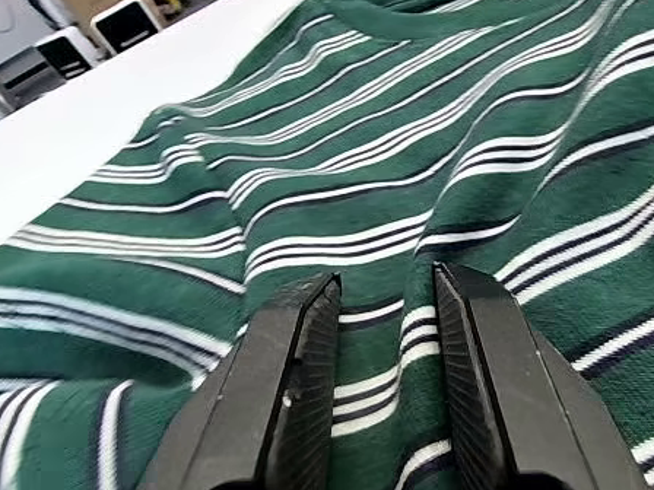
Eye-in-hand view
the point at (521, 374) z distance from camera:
5.9 cm.
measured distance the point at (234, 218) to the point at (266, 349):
9.6 cm.
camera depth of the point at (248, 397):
6.1 cm.
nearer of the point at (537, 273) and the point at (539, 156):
The point at (537, 273).
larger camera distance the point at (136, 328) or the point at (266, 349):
The point at (136, 328).
